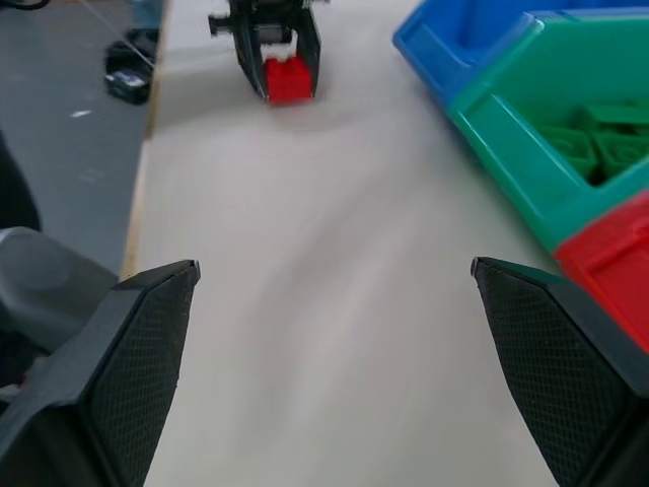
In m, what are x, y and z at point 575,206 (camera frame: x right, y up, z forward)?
(0.109, 0.015, 0.169)

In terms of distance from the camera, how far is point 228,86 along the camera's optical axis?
0.321 m

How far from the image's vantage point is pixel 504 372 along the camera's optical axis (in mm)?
87

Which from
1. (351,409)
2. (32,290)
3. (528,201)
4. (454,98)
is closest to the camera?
(351,409)

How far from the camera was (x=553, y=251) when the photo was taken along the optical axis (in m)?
0.173

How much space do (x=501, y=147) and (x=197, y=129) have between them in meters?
0.196

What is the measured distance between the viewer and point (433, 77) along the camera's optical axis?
0.264 m

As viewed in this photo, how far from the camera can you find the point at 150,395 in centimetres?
7.1

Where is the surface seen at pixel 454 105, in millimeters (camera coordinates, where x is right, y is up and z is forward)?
(81, 83, 239)

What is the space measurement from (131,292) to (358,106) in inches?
10.43

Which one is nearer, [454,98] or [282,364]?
[282,364]

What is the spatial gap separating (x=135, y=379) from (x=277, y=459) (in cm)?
8.8

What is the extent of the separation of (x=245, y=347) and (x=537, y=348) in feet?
0.389

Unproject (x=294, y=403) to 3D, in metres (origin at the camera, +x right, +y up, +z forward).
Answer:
(-0.009, -0.060, 0.149)

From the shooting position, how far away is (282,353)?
0.164 meters

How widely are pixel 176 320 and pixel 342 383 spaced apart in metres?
0.088

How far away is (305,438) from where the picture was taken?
14.0 cm

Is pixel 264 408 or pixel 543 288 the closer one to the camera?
pixel 543 288

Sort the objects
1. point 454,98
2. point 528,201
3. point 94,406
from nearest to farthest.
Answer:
point 94,406 < point 528,201 < point 454,98

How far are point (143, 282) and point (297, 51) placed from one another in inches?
10.81

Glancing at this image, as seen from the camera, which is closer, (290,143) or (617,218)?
(617,218)

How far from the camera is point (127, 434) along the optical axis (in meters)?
0.063

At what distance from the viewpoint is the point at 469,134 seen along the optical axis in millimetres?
227
